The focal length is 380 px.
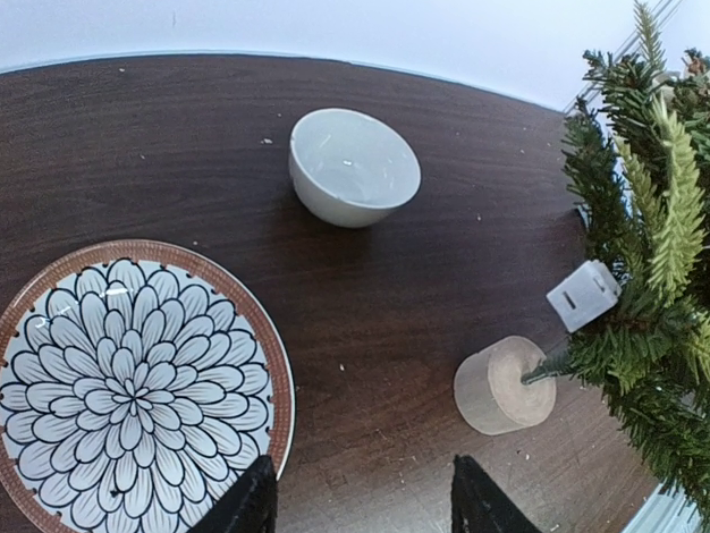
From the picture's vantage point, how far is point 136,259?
9.20 inches

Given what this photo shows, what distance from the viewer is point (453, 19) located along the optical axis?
20.21 inches

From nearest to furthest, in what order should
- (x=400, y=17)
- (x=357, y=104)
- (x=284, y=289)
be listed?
(x=284, y=289), (x=357, y=104), (x=400, y=17)

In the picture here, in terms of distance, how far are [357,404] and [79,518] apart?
0.685ft

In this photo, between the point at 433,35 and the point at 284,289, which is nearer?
the point at 284,289

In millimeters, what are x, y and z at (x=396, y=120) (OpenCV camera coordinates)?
(53, -189, 468)

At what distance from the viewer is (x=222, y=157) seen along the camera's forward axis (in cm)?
34.0

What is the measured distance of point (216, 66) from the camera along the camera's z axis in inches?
16.03

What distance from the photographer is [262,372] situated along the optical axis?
0.770ft

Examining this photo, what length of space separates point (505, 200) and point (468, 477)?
44.8cm

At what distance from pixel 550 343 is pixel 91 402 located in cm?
42.5

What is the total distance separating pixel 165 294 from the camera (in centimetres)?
24.4

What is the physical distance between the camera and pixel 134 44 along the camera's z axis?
38.5cm

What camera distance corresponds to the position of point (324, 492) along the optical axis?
23.0 cm

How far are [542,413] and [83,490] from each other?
0.334 meters

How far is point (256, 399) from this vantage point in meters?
0.229

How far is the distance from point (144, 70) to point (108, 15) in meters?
0.101

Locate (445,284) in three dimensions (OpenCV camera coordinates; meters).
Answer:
(0.087, 0.017, 0.360)

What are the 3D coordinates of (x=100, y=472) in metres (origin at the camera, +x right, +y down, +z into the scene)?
(-0.159, 0.126, 0.177)

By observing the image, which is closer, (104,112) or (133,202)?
(133,202)

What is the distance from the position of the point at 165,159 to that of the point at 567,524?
52.0cm

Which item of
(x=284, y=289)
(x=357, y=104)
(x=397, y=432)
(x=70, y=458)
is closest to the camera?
(x=70, y=458)

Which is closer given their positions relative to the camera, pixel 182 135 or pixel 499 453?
pixel 499 453
